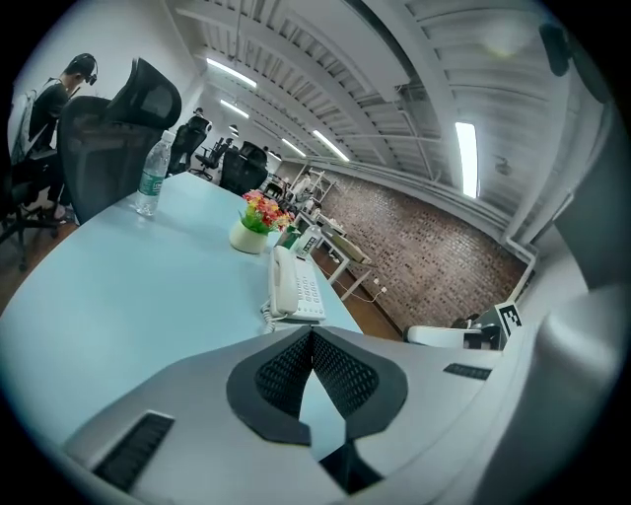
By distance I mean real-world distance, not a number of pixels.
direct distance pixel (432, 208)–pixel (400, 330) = 255 cm
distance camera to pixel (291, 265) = 39 cm
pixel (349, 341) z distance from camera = 8 cm
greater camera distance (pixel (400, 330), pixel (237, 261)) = Pixel (400, 330)
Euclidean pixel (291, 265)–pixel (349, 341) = 32 cm
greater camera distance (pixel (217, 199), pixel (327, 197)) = Pixel (327, 197)
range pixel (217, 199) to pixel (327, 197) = 470 cm
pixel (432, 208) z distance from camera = 259 cm
